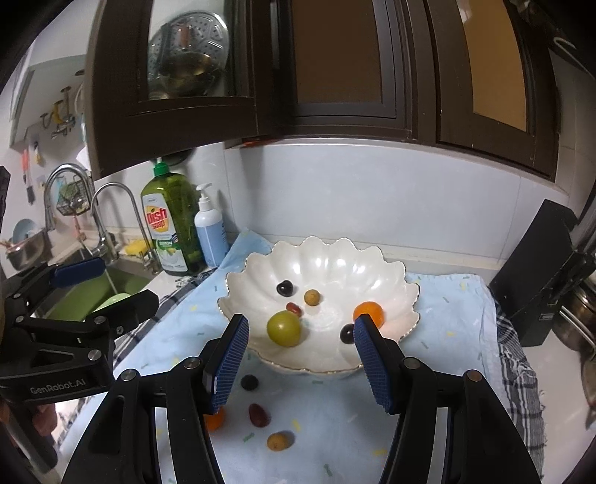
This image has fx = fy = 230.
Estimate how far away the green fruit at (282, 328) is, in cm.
30.2
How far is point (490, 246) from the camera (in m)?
0.352
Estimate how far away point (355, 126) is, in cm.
43.8
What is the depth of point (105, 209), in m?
0.613
